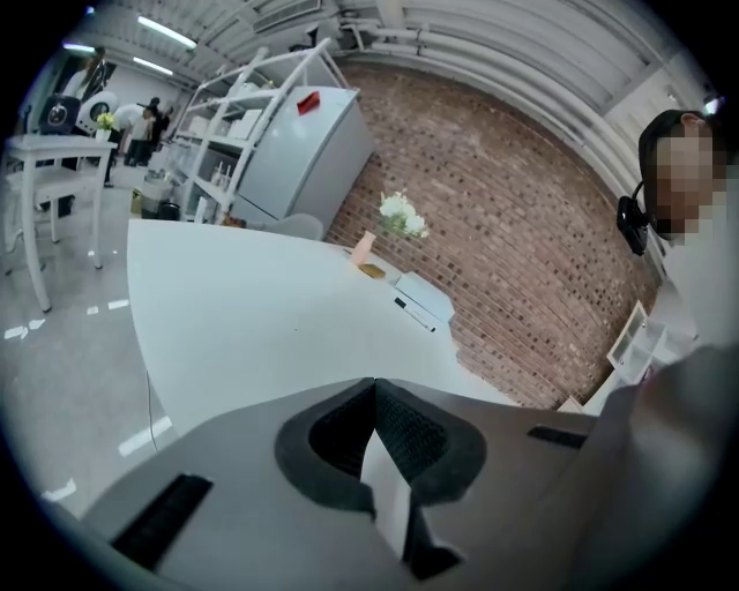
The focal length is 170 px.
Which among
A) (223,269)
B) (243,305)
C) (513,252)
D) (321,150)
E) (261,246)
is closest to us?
(243,305)

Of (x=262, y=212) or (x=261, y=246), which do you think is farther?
(x=262, y=212)

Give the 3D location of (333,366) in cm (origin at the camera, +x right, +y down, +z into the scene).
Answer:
(-4.7, 8.9, 19.7)

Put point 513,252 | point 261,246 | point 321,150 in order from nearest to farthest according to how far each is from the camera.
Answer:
point 261,246 → point 321,150 → point 513,252

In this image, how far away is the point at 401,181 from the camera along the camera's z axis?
124.9 centimetres

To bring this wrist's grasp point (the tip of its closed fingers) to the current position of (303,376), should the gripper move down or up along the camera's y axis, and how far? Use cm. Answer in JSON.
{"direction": "down", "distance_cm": 3.4}

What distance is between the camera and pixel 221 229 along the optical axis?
12.44 inches

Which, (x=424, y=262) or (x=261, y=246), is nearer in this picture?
(x=261, y=246)

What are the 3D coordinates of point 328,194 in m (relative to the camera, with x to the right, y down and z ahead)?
(-0.311, -0.690, 1.118)

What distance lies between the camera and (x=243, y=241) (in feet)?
1.084

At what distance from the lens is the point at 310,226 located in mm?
864

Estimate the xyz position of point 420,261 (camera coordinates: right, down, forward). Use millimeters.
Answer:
(377, -242, 1328)

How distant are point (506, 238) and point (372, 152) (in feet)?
4.221

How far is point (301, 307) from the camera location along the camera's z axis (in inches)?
10.36

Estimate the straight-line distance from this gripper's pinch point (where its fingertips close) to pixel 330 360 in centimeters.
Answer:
11.5

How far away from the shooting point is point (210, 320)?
14.6 centimetres

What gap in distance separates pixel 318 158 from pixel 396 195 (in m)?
0.633

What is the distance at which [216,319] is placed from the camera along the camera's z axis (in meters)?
0.152

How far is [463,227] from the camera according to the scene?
3.903 feet

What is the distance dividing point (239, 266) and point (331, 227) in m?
1.343

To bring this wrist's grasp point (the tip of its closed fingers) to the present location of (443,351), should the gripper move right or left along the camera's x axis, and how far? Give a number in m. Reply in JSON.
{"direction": "right", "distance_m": 0.170}

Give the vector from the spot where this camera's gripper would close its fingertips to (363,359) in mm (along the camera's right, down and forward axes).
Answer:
(-21, 42, 127)

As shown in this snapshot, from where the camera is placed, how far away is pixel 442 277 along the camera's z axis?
1302mm

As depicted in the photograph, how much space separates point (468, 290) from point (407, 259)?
0.540 metres

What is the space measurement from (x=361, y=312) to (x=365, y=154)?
1357 millimetres

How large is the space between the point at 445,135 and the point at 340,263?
144.8cm

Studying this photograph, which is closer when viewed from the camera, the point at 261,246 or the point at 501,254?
the point at 261,246
